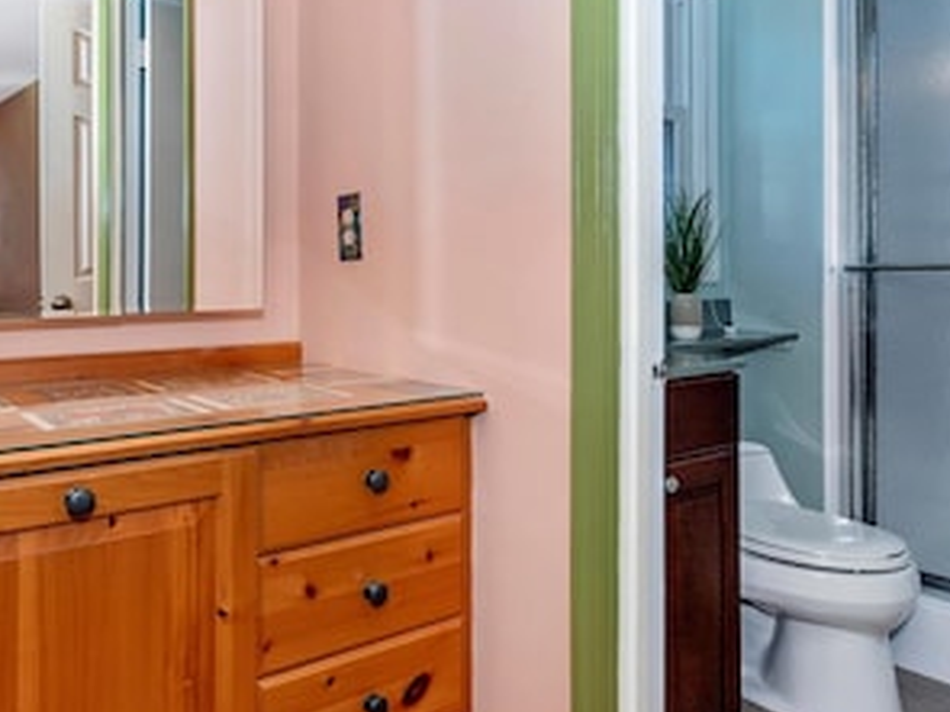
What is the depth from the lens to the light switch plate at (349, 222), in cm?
168.7
